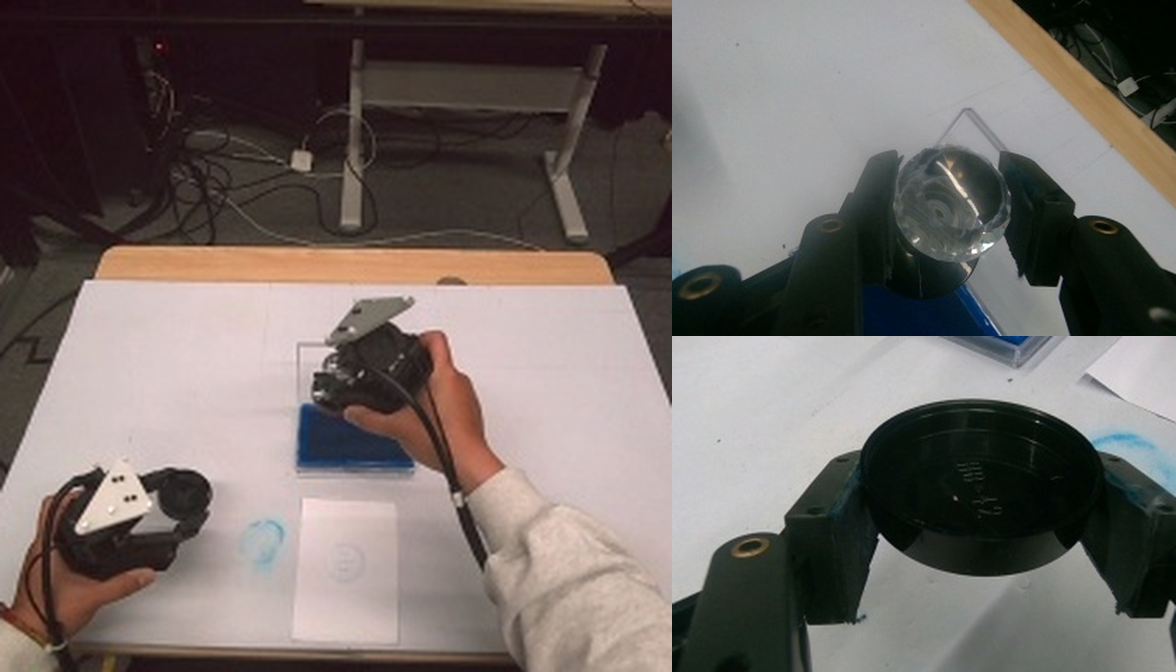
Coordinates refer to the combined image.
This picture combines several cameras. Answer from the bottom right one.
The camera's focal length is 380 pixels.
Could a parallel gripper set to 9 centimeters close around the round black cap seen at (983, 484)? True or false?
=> True.
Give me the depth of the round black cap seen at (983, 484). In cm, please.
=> Estimated at 11.4 centimeters.
